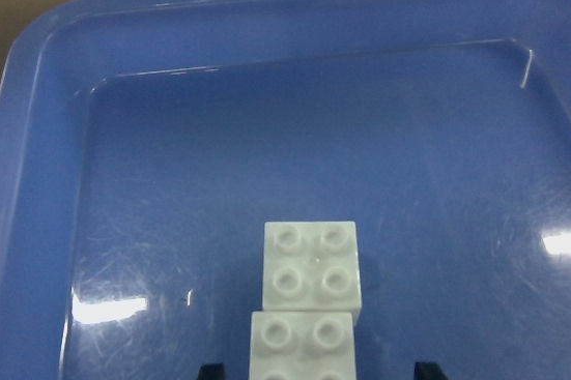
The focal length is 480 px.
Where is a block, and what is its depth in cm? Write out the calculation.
Pixel: (303, 374)
Edge pixels: (250, 370), (354, 370)
Span in pixels = 354 - 250 = 104 px
Real span ≈ 3.1 cm
Depth = focal length * real span / span in pixels = 480 * 3.1 / 104 = 14.3 cm
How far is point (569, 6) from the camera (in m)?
0.22
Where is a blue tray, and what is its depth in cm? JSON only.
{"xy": [427, 106], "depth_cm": 22.4}
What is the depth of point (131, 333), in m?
0.17
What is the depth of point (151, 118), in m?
0.22
